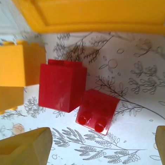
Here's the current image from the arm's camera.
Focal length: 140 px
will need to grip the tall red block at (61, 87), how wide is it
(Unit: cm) approximately 4.2 cm
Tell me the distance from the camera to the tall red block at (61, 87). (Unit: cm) approximately 11.4 cm
